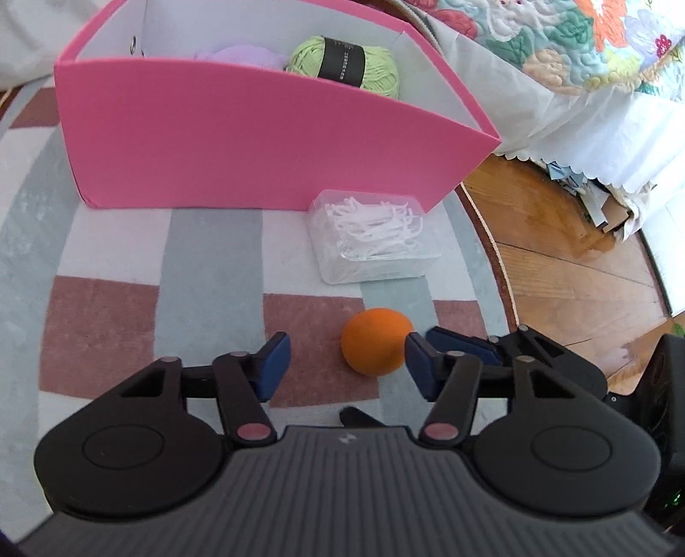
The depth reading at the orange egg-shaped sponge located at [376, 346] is 7in.
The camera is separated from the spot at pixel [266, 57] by 10in.
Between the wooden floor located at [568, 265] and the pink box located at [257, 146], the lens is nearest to the pink box.
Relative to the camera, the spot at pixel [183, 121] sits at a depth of 5in.
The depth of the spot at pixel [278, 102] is 5in.
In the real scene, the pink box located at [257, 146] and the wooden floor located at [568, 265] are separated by 19in, point to point.
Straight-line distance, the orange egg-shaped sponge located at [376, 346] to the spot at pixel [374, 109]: 5in.
